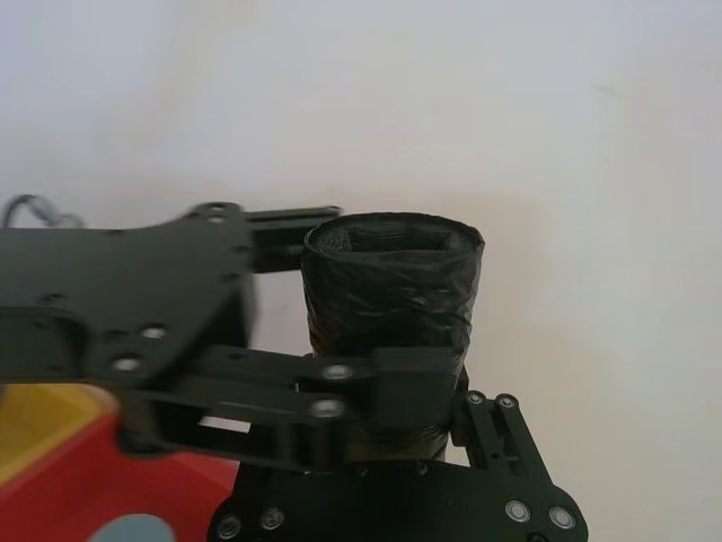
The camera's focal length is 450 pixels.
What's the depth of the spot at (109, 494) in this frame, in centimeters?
Maybe 35.3 cm.
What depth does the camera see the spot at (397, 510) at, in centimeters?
Around 10.0 cm.
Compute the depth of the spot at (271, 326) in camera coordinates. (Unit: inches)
11.8 in or so.
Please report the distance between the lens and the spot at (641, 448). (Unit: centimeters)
The depth is 22.9 cm.
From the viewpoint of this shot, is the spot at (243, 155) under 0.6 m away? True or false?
true
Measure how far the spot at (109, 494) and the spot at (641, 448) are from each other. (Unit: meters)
About 0.381 m apart.
